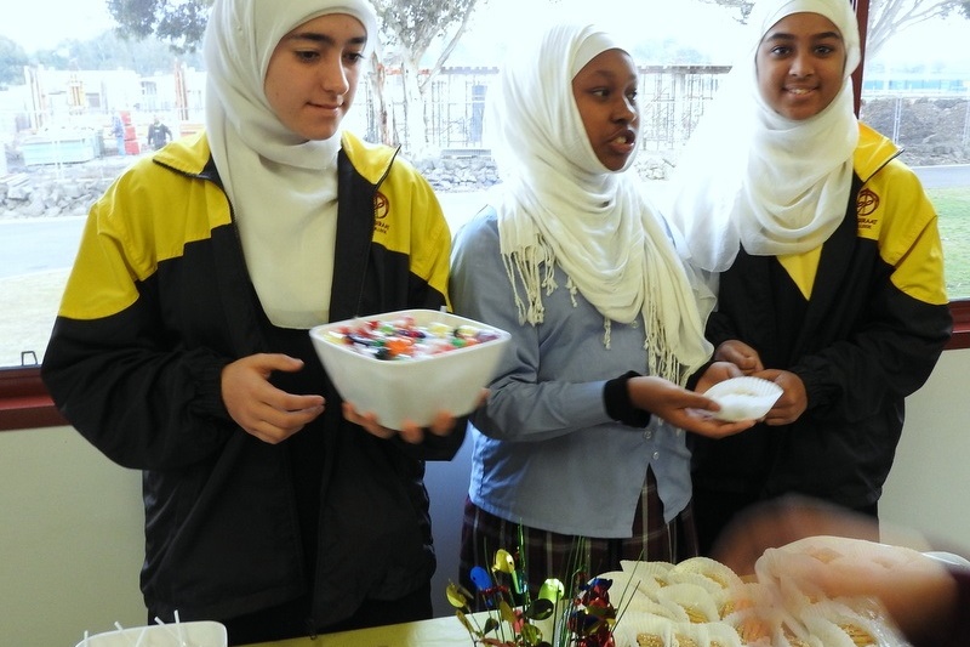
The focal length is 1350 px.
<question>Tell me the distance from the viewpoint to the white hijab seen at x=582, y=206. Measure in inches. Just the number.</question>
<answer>85.9</answer>
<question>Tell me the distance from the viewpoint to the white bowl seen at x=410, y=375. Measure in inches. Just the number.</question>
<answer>67.1</answer>
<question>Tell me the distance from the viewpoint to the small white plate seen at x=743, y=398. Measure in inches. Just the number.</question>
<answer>80.4</answer>
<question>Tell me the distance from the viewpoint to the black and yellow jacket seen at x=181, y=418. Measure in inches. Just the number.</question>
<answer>74.0</answer>
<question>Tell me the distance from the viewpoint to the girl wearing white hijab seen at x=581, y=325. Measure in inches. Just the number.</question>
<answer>84.0</answer>
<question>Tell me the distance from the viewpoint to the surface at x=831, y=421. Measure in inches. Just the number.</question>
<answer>90.3</answer>
